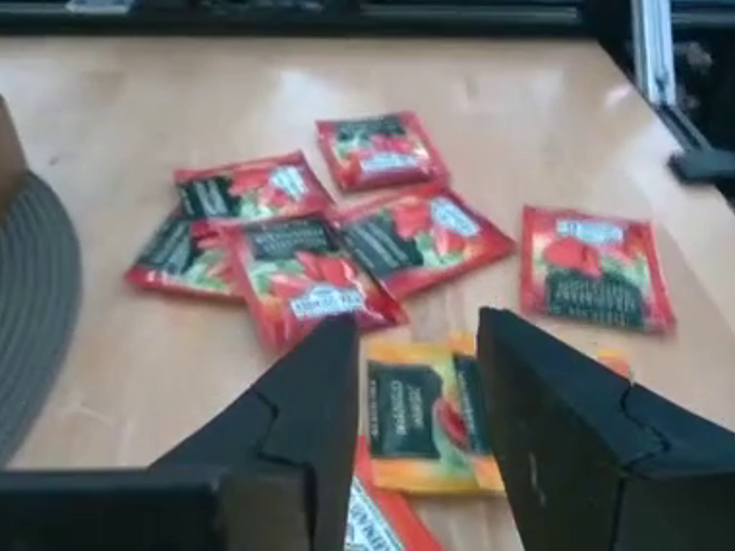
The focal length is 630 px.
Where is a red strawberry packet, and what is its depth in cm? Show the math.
Position in the image: (592, 279)
Opposite edges: (525, 257), (662, 280)
Size in the image = √((662 − 525)² + (280 − 257)²) = 139 px
Real size ≈ 6.3 cm
Depth = focal length × real size / size in the image = 630 × 6.3 / 139 = 28.6 cm
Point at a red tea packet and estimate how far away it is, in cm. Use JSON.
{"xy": [180, 265], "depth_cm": 29.1}
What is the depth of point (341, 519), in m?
0.083
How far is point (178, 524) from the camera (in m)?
0.036
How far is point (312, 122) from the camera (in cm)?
40.8
